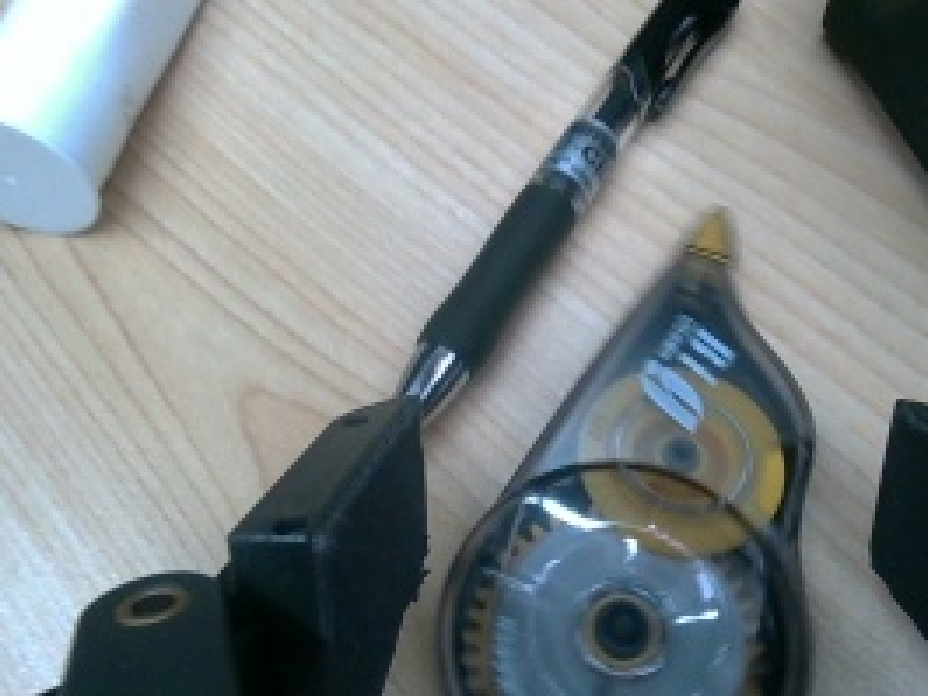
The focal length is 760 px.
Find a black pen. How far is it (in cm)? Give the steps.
Pixel: (537, 264)
Edges: (533, 173), (584, 210)
Span in the image = √((584 − 533)² + (210 − 173)²) = 63 px
Actual span ≈ 1.1 cm
Depth = focal length × actual span ÷ span in the image = 760 × 1.1 ÷ 63 = 13.3 cm
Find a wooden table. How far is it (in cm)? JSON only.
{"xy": [47, 435], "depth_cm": 12.0}
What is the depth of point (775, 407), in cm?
11.9
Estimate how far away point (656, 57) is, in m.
0.161
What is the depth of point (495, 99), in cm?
16.2
